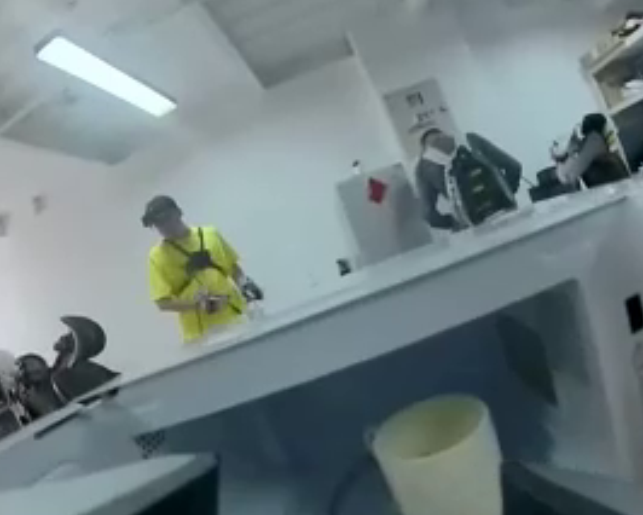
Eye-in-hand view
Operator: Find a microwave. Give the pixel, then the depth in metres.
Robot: microwave not found
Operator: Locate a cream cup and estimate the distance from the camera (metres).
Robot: x=436, y=467, 0.20 meters
